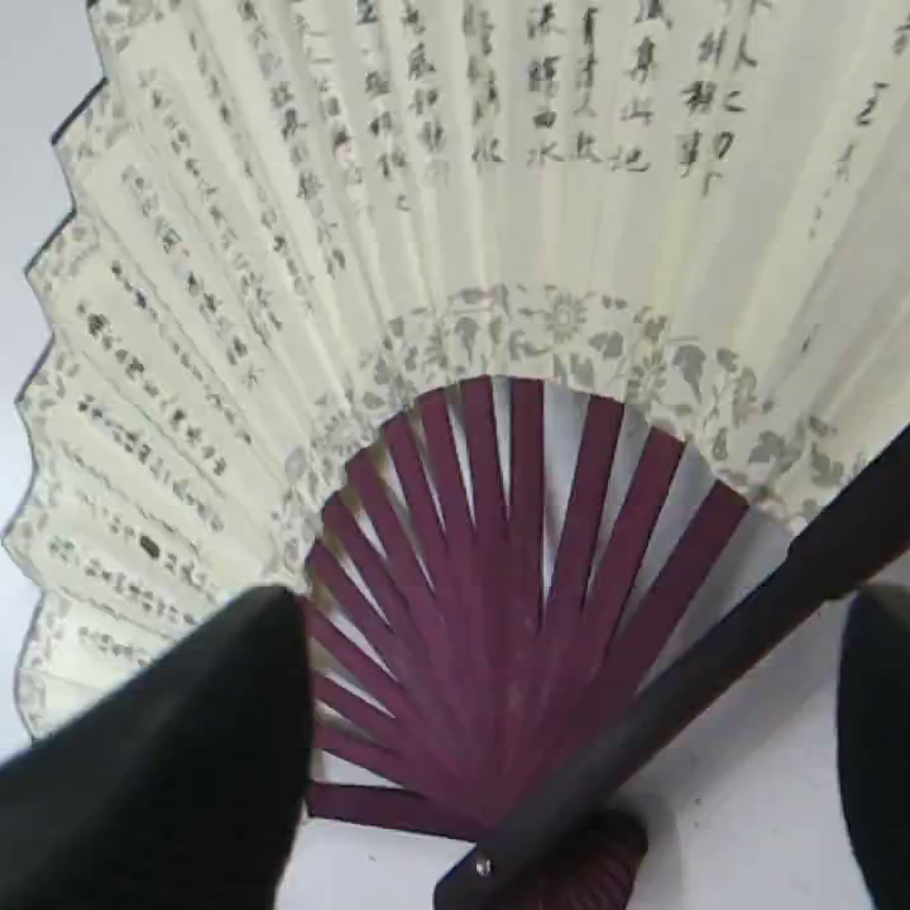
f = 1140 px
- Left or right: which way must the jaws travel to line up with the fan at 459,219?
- Left
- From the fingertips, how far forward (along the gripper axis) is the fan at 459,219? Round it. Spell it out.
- Sixteen centimetres
